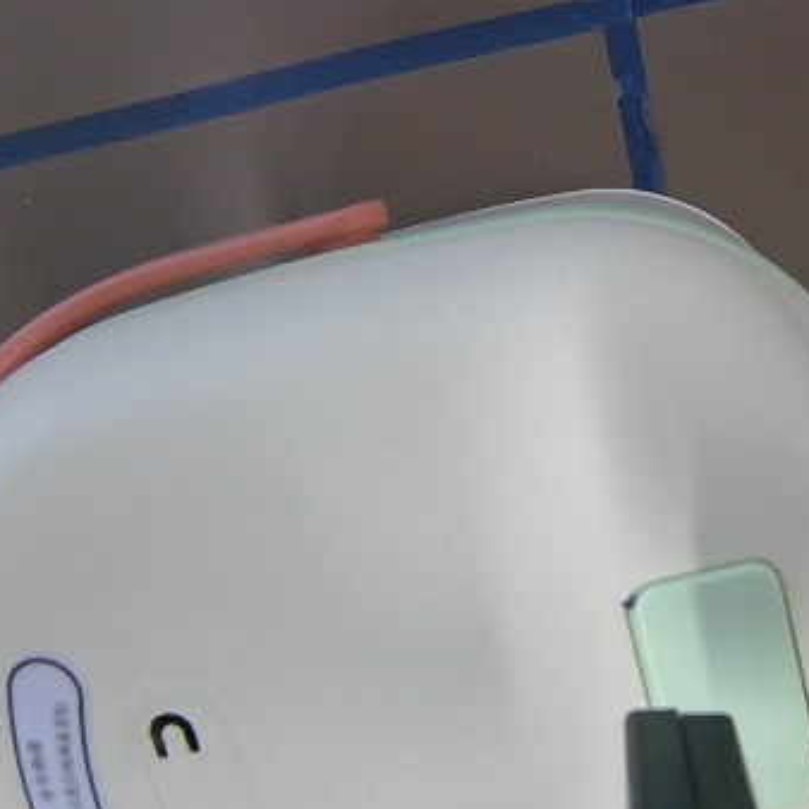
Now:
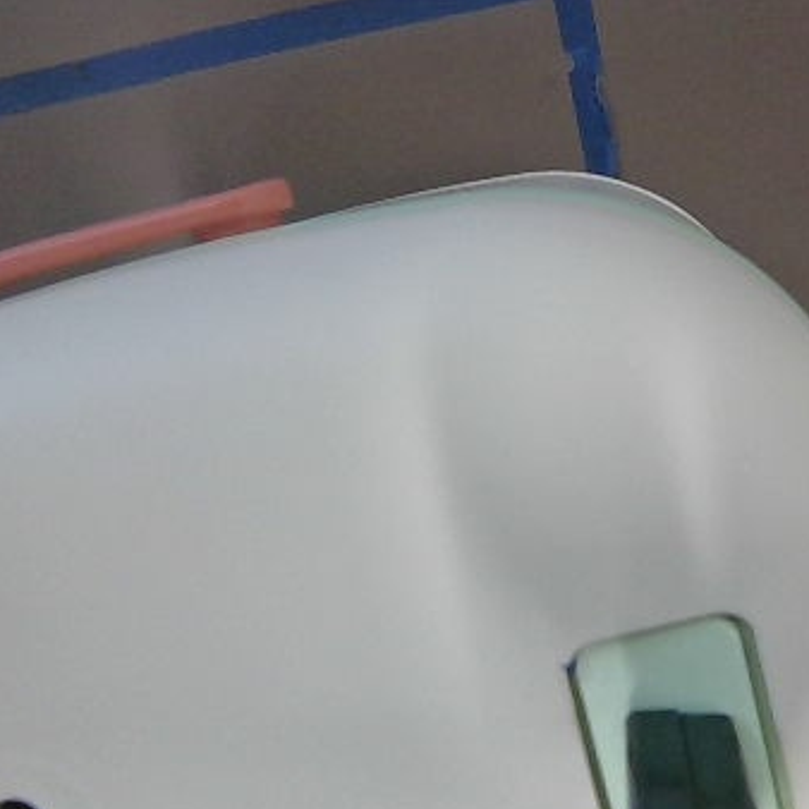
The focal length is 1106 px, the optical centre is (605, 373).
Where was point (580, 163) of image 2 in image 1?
[629, 181]
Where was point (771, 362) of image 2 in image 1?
[795, 358]
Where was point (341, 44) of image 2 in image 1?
[412, 76]
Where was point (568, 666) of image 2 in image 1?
[626, 603]
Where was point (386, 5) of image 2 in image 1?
[453, 41]
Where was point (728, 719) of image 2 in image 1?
moved
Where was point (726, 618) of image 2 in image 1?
[757, 570]
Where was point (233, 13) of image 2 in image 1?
[316, 49]
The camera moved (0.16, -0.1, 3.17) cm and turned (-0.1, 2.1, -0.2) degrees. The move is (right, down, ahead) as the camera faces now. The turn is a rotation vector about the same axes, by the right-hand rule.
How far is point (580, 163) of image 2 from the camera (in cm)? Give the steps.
Match in image 1: (629, 181)
Lens distortion: small
With the camera's turn undone = (629, 181) rotated by (0.1, -2.1, 0.2) degrees = (589, 179)
Parallax in y = 179 - 163 = 16 px
Pixels from centre = 179 - 373 = -194 px
Depth = (focal length · move down - pixels from centre · move ahead) / parallax = (1106 · (-0.1) - (-194) · 3.17) / 16 = (-110.6 - (-614.98)) / 16 = 504.38 / 16 = 31.5 cm
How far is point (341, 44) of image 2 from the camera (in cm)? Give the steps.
Match in image 1: (412, 76)
Lens distortion: small
With the camera's turn undone = (412, 76) rotated by (0.1, -2.1, 0.2) degrees = (371, 71)
Parallax in x = 371 - 341 = 30 px
Pixels from centre = 371 - 605 = -234 px
Depth = (focal length · move right - pixels from centre · move ahead) / parallax = (1106 · 0.16 - (-234) · 3.17) / 30 = (176.96 - (-741.78)) / 30 = 918.74 / 30 = 30.6 cm
